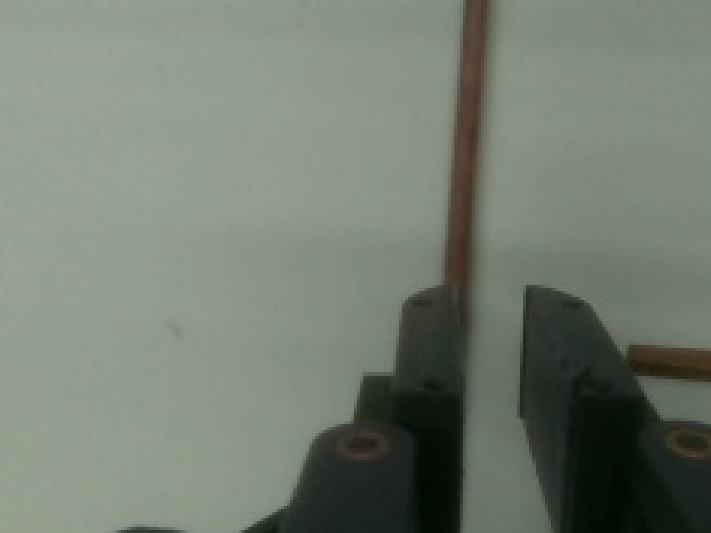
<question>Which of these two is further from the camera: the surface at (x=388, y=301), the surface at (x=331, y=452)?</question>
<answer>The more distant is the surface at (x=388, y=301).</answer>
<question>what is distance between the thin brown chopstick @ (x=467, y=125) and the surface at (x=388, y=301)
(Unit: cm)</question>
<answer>About 4.1 cm apart.</answer>
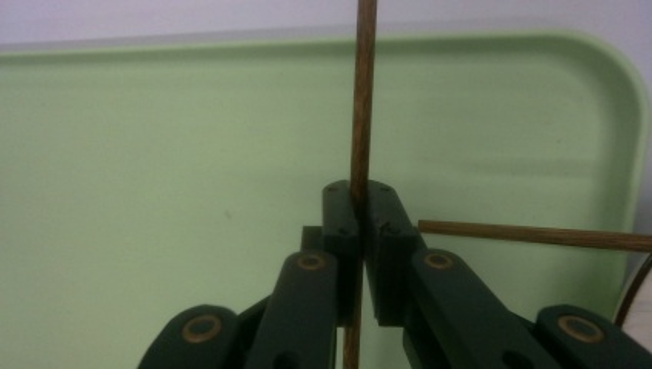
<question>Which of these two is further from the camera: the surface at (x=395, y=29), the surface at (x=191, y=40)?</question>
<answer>The more distant is the surface at (x=191, y=40).</answer>
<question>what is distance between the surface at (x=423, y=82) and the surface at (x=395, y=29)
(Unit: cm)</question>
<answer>About 2.5 cm apart.</answer>
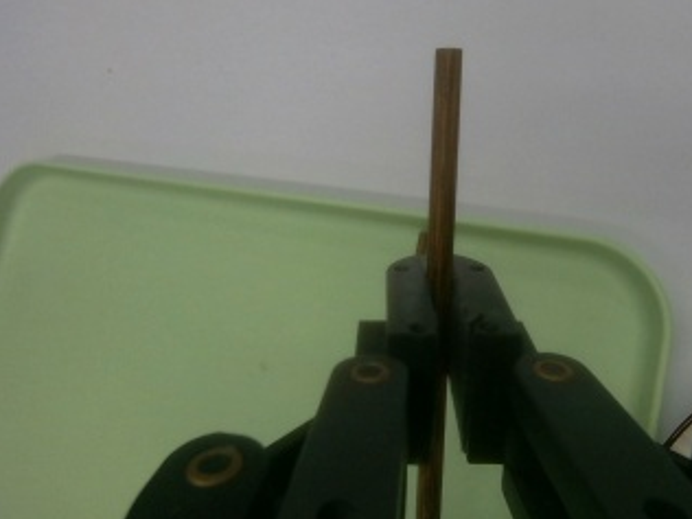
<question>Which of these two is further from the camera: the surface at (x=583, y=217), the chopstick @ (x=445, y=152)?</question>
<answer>The more distant is the surface at (x=583, y=217).</answer>
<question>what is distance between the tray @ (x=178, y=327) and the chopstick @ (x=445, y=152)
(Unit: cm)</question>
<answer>About 21.3 cm apart.</answer>
